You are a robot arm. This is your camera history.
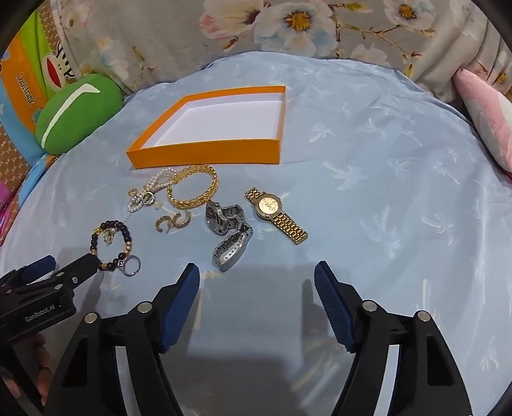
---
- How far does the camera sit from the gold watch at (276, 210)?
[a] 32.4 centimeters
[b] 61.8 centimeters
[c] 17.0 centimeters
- c
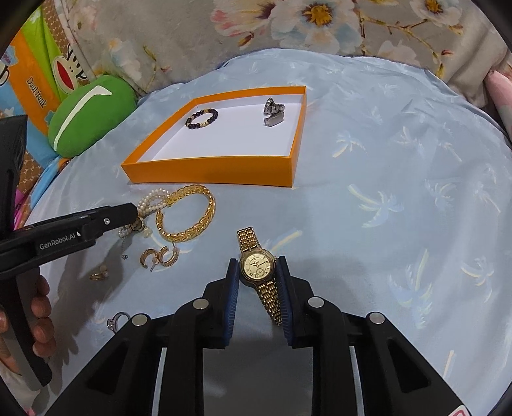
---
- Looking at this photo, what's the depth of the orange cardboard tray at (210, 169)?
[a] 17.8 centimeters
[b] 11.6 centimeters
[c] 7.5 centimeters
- a
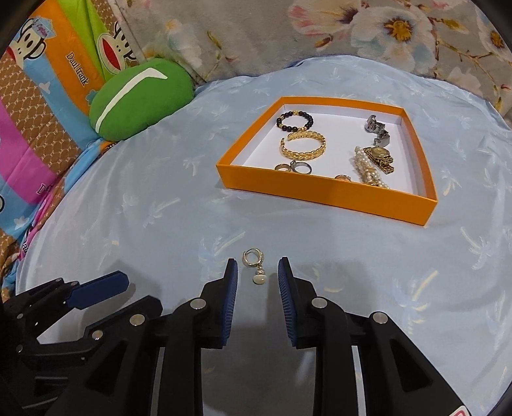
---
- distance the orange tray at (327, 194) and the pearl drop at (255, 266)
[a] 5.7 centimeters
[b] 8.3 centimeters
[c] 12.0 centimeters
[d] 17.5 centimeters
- b
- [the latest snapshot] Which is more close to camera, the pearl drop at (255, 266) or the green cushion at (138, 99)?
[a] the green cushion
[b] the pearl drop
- b
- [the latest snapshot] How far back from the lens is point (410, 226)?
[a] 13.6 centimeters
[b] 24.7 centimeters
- a
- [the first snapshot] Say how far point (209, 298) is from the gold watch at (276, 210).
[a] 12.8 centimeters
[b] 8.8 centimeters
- b
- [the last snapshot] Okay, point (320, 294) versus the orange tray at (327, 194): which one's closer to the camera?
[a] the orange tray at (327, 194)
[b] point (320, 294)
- b
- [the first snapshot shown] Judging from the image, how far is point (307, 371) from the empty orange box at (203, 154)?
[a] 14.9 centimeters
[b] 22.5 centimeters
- b
